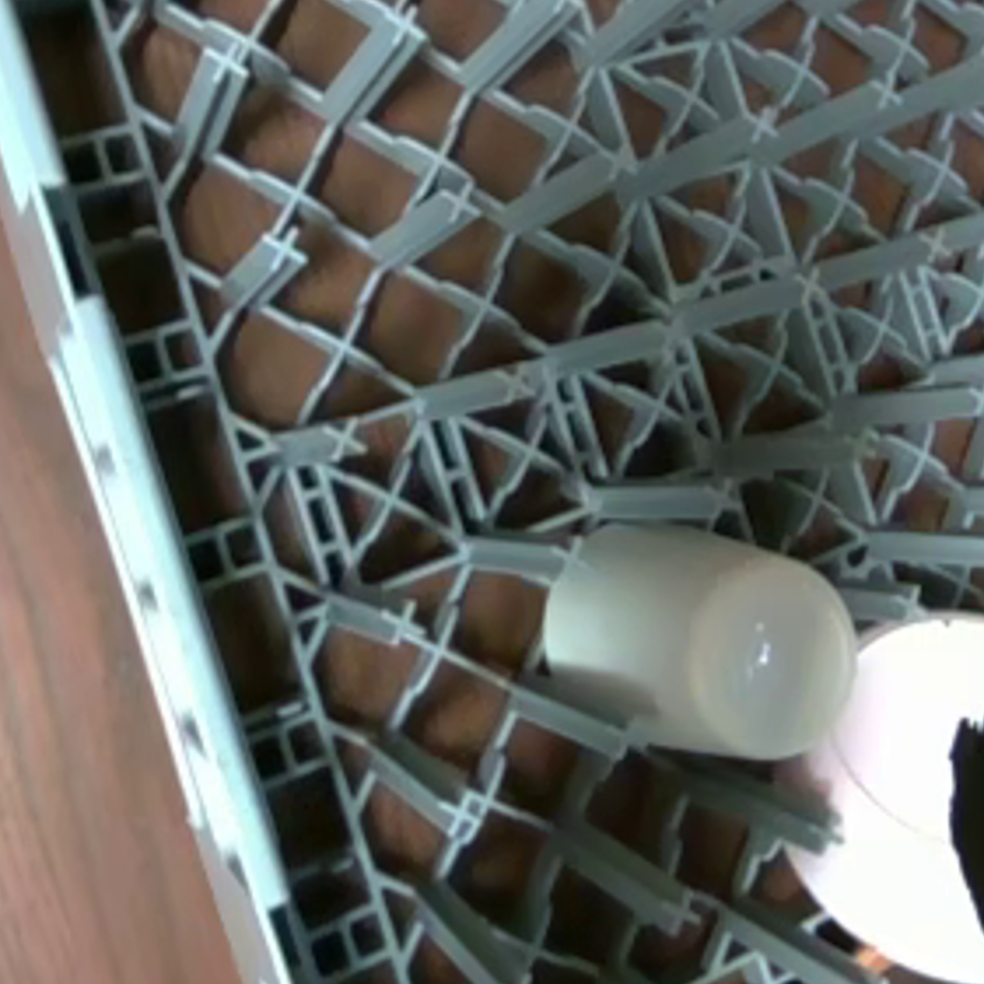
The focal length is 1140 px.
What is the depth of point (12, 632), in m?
0.366
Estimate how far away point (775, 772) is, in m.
0.371
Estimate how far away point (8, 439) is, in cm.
37.2
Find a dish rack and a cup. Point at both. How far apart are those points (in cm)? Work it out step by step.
Dish rack: pixel (684, 134), depth ~ 44.4 cm
Cup: pixel (695, 625), depth ~ 32.6 cm
Gap in the image plane ~ 16.8 cm
Depth gap = 44.4 - 32.6 = 11.8 cm
Distance = sqrt(gap in the image plane**2 + depth gap**2) = sqrt(16.8**2 + 11.8**2) = 20.5 cm
